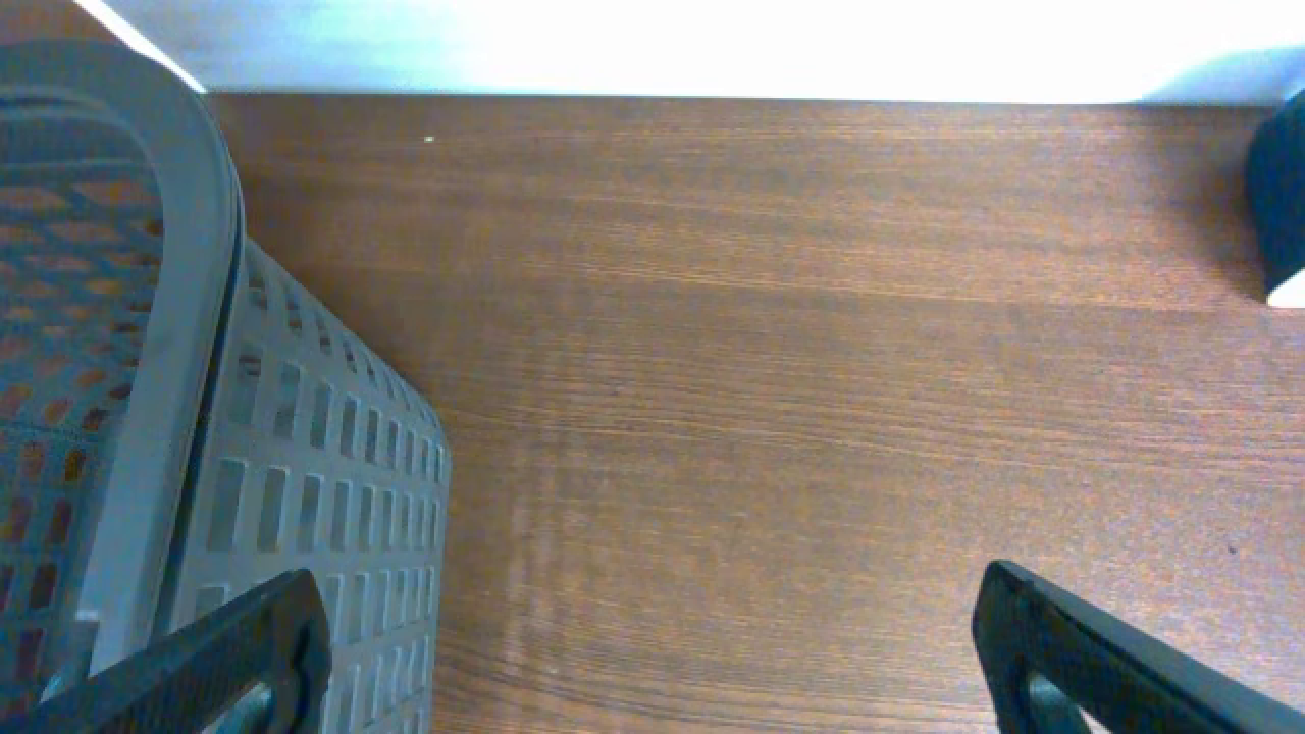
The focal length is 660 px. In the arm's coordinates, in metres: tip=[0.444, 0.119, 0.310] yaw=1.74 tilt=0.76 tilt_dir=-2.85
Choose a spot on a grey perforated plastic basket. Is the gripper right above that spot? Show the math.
Grey perforated plastic basket: at (225, 449)
Going straight down, the gripper lands at: (713, 579)
Error right in the picture ~ -0.135 m
Error up in the picture ~ 0.036 m
Picture right, in the arm's axes = (cos(yaw), sin(yaw)) = (cos(1.74), sin(1.74)) = (-0.168, 0.986)
Picture up, in the arm's axes = (-sin(yaw), cos(yaw)) = (-0.986, -0.168)
Move = error right * picture right + error up * picture up = -0.135 * (-0.168, 0.986) + 0.036 * (-0.986, -0.168) = (-0.013, -0.139) m
Target = tip + move = (0.444, 0.119) + (-0.013, -0.139) = (0.431, -0.020) m
Length of the move = sqrt((-0.013)**2 + (-0.139)**2) = 0.140 m
Lined up (within 0.02 m)? 0.140 >= 0.02, so no
